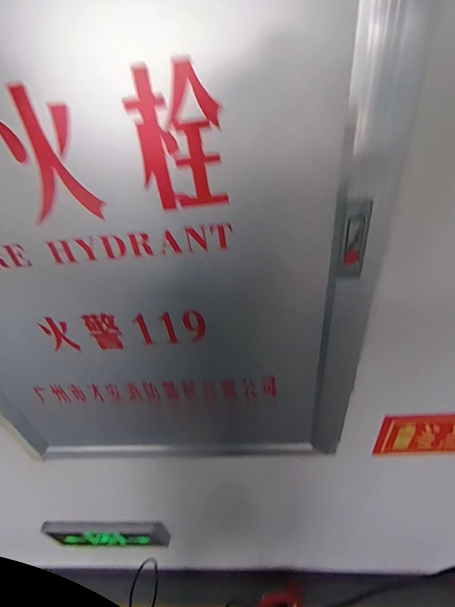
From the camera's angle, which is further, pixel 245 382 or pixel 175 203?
pixel 245 382

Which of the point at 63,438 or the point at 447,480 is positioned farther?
the point at 447,480

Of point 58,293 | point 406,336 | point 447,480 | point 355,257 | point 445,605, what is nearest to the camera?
point 355,257

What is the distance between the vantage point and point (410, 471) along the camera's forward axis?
1128 millimetres

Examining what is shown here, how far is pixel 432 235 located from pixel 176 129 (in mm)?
284

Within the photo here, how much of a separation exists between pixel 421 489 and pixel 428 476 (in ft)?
0.172

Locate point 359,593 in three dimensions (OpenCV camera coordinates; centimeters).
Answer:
(52.0, 114.6, 127.5)

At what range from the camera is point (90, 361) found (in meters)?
0.651

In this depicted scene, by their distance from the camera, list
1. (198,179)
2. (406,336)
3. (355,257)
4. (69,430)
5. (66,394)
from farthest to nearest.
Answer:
(69,430) → (66,394) → (406,336) → (355,257) → (198,179)

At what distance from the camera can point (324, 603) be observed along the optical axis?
1260 millimetres

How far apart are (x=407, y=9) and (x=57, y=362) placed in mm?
687

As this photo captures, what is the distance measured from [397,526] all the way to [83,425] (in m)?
1.111

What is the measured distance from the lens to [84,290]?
1.988 ft

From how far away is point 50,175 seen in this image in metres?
0.313

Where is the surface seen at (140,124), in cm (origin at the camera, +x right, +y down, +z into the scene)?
(-7.5, -15.6, 28.2)

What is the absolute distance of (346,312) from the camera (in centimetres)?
40.5

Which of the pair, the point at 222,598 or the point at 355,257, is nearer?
the point at 355,257

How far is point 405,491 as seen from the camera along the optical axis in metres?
1.116

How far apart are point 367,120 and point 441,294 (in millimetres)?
254

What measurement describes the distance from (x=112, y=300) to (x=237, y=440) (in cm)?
36.5

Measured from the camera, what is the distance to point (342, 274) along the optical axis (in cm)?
36.5

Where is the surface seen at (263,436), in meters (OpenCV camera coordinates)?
(0.068, 0.253, 0.617)

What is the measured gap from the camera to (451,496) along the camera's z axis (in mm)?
1040
